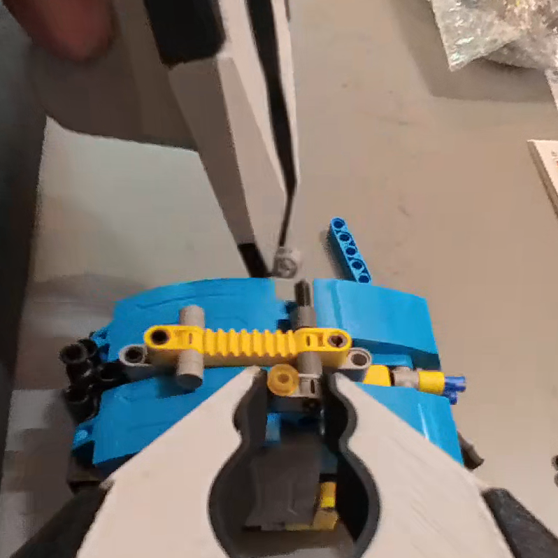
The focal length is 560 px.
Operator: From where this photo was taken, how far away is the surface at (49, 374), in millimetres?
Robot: 215 millimeters
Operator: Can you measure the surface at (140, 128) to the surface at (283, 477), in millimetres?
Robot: 100 millimeters
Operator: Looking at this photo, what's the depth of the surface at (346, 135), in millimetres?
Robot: 322 millimeters
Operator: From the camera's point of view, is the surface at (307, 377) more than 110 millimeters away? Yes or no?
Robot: yes
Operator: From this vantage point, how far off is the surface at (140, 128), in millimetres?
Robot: 162 millimeters
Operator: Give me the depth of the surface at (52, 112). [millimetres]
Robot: 166 millimeters
